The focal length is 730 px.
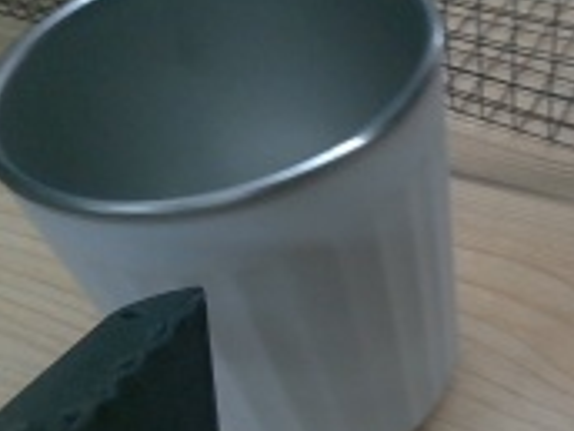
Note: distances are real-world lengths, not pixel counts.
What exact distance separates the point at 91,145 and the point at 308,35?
55 mm

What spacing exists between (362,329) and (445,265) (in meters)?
0.028

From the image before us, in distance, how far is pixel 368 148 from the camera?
0.117 meters

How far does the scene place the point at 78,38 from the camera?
16.9cm

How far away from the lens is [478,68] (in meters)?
0.298

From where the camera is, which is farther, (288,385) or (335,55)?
(335,55)

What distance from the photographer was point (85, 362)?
0.081 metres

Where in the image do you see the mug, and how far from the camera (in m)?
[265, 268], 0.125 m

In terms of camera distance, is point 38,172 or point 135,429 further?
point 38,172

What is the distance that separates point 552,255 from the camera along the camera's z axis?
22.0cm

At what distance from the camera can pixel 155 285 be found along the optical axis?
130 millimetres

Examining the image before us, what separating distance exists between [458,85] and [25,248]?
17.3 centimetres

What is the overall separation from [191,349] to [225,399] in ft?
0.225

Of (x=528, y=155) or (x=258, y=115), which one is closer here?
(x=258, y=115)

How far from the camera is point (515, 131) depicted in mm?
266

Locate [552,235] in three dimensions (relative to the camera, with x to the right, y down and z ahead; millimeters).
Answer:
(86, 6, 226)

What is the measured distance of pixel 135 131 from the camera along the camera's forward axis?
0.603 feet

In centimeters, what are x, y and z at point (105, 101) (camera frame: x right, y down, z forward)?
(-3.9, -2.5, 17.6)
